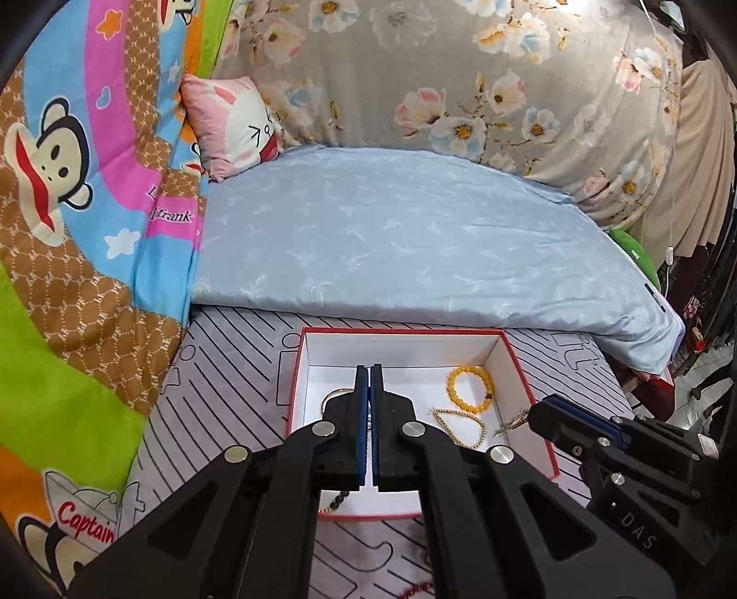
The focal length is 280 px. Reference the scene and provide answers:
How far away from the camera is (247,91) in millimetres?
656

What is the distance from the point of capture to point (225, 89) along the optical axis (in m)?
0.568

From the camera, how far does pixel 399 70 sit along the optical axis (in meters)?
0.717

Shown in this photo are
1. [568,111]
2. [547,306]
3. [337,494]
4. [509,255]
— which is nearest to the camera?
[337,494]

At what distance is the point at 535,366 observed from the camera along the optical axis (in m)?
0.344

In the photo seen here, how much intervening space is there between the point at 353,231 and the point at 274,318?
0.220 m

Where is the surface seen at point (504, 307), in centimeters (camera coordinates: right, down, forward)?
(20.1, 1.1, 38.5)

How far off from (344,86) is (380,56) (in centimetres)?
16.6

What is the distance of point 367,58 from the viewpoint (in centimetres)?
68.5

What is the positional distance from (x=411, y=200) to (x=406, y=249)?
24.5cm

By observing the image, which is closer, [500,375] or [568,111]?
[500,375]

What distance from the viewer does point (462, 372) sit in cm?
33.3

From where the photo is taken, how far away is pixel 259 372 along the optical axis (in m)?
0.304

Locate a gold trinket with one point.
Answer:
(511,422)

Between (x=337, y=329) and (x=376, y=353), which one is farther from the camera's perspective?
(x=376, y=353)

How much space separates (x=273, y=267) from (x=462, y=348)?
0.927 feet

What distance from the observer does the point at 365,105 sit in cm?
82.6

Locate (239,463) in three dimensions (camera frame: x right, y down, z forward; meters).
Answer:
(-0.034, 0.044, 0.061)
